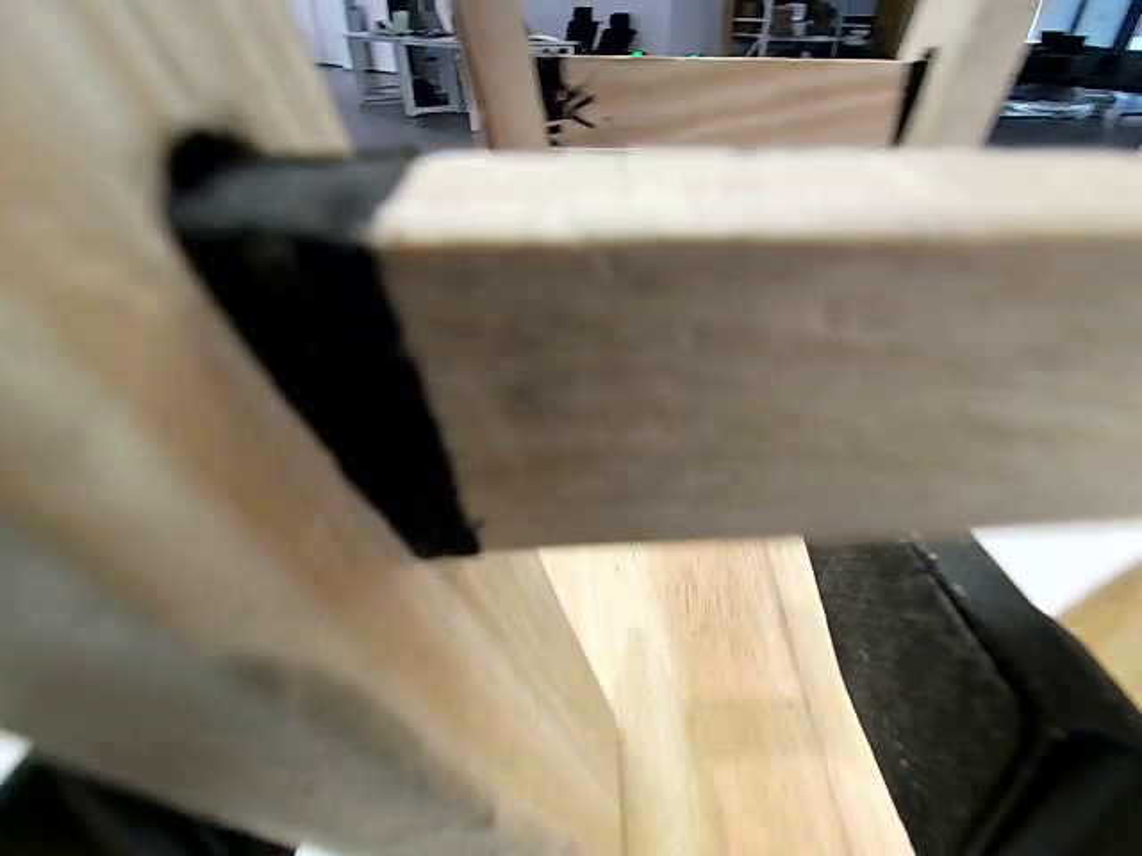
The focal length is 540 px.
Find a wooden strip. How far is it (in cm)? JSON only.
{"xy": [671, 343], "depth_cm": 4.3}
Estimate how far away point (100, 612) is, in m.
0.037
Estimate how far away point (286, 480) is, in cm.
4.5
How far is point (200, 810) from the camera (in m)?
0.050
